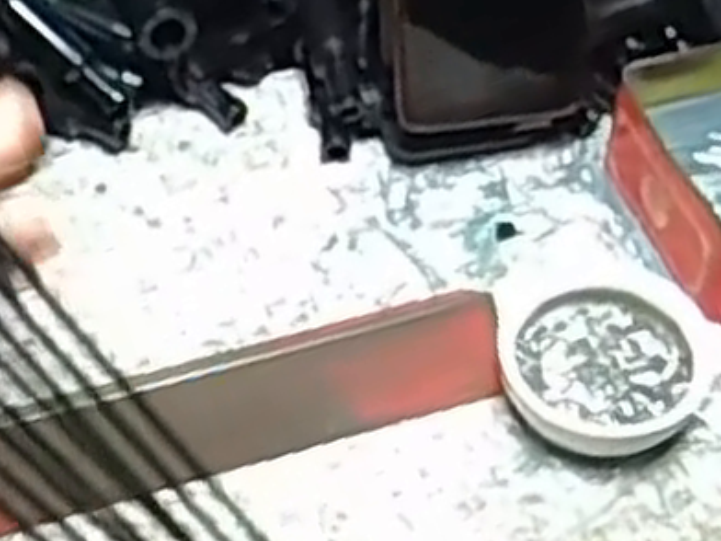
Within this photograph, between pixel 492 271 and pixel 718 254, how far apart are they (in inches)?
3.49

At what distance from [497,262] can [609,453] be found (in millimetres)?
102

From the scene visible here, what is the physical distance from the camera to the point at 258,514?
0.471 m

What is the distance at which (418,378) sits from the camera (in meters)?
0.496

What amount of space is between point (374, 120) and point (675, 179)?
13.0 centimetres

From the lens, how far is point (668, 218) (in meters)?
0.535

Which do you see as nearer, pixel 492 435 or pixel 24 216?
pixel 492 435

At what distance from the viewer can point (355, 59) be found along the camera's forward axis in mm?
592

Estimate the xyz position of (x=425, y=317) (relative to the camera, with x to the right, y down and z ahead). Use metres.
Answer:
(0.023, 0.017, 0.502)

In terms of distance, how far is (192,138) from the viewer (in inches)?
23.43

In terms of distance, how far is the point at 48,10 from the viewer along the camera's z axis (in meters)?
0.572

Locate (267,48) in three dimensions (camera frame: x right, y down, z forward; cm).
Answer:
(-4.1, -9.8, 62.2)

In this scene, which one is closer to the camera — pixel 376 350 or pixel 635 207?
pixel 376 350

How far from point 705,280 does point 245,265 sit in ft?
0.574

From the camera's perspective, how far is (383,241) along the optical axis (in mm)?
556

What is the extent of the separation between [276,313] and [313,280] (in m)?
0.022

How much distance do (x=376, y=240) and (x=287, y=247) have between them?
0.115ft

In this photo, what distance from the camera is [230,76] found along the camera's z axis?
23.96 inches

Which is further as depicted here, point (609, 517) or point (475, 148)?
point (475, 148)

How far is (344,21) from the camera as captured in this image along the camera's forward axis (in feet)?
1.945

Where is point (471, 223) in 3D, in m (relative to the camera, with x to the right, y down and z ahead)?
(0.044, -0.019, 0.561)
